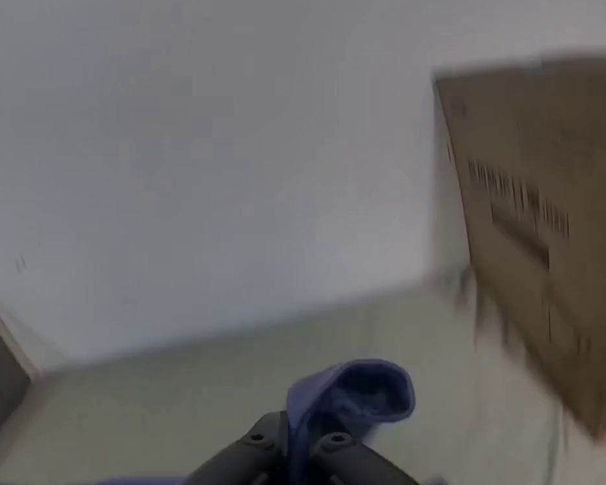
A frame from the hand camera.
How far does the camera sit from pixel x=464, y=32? 734 millimetres.
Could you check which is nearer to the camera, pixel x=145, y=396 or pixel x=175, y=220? Pixel x=145, y=396.
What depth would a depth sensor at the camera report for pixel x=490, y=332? 643 millimetres.
